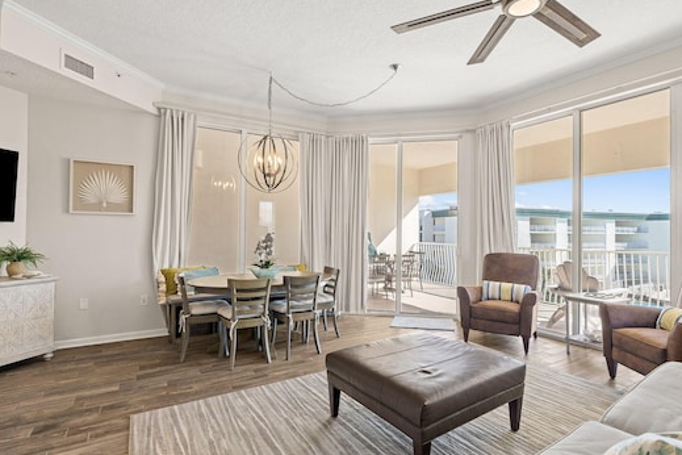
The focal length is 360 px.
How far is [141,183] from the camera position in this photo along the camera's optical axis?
4.53 m

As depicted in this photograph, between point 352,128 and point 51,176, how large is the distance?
373 centimetres

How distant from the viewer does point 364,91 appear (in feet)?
15.2

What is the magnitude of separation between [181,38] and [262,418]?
132 inches

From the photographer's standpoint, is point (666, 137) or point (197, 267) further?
point (197, 267)

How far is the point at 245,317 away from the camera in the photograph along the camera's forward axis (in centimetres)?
338

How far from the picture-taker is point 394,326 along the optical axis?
15.4 ft

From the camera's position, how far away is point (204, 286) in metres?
3.42

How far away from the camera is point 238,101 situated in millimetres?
5058

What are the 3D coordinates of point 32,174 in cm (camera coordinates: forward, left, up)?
(403, 317, 54)

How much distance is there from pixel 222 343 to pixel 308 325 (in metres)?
0.93

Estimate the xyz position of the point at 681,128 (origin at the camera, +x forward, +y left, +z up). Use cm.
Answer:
(316, -325, 95)

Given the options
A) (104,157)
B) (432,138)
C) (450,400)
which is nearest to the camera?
(450,400)

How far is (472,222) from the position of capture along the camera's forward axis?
5.05 metres

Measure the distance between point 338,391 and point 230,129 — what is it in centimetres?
398

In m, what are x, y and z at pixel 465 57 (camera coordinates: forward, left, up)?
(3.67, -1.31, 1.76)

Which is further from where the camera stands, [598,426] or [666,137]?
[666,137]

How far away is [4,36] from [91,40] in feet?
2.21

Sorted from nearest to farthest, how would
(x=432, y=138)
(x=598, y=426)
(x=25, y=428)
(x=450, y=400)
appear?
(x=598, y=426) → (x=450, y=400) → (x=25, y=428) → (x=432, y=138)

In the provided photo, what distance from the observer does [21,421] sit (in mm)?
2460

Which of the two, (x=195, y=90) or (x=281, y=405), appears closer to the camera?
(x=281, y=405)

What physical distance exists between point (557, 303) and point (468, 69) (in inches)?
133

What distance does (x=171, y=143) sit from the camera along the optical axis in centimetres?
459
